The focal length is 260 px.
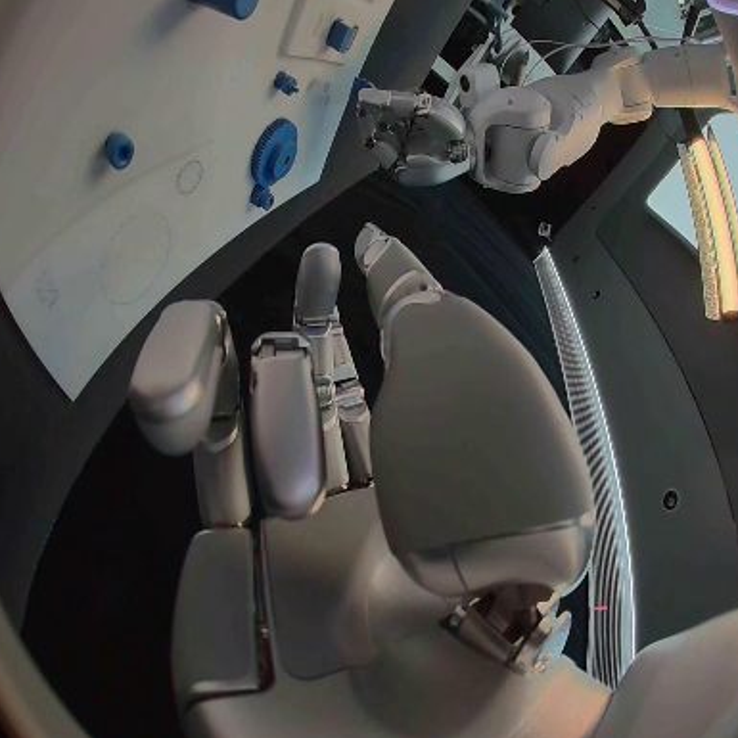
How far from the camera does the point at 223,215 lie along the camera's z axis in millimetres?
214

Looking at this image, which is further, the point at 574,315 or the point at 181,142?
the point at 574,315

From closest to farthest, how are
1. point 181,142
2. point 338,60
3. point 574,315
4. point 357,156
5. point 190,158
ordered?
point 181,142
point 190,158
point 338,60
point 357,156
point 574,315

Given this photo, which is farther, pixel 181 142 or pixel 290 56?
pixel 290 56

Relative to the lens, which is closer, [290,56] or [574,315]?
[290,56]

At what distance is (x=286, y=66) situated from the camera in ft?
0.496

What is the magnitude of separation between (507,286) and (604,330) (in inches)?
32.56

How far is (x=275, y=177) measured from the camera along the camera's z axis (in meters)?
0.223

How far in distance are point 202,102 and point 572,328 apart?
2359mm

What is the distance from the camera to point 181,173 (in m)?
0.135

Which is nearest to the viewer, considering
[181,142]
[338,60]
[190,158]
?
[181,142]

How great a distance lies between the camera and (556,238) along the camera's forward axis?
222.8cm

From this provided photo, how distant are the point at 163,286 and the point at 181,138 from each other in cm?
11.4

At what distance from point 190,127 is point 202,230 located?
97 mm

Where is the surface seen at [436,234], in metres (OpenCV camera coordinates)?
(0.418, -0.675, 1.497)

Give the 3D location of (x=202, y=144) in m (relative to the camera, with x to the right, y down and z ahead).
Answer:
(-0.124, -0.124, 0.136)

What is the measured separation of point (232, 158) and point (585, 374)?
6.821 ft

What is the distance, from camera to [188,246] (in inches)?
7.51

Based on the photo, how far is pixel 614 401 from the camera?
1.171 metres

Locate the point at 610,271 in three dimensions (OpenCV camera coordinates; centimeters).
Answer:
(198.1, -59.8, 147.1)

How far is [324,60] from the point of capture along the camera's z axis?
0.574ft

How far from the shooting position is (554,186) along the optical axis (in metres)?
1.986

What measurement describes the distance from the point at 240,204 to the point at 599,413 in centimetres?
193.0
